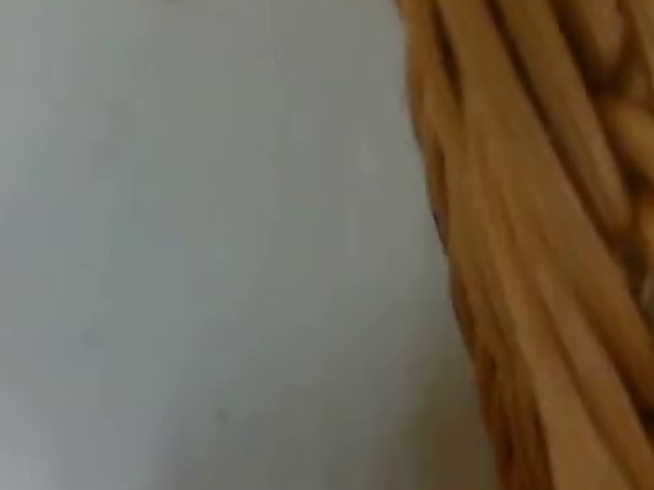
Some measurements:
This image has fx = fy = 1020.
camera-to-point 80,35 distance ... 12.5 centimeters
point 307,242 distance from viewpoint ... 13.6 centimeters
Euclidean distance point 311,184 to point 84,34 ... 3.4 centimeters
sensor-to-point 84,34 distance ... 12.5 centimeters
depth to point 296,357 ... 13.5 centimeters
